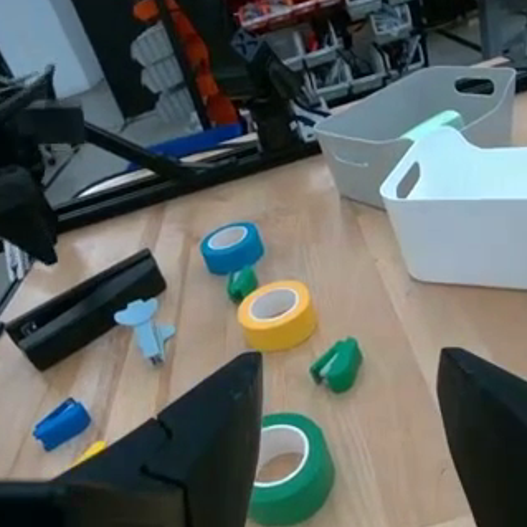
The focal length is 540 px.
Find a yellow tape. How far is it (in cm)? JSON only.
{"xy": [280, 306], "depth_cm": 45.3}
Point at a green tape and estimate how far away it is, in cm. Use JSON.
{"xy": [289, 498], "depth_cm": 28.3}
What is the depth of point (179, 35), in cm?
259.9
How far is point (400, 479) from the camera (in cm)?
29.7
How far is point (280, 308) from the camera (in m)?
0.45
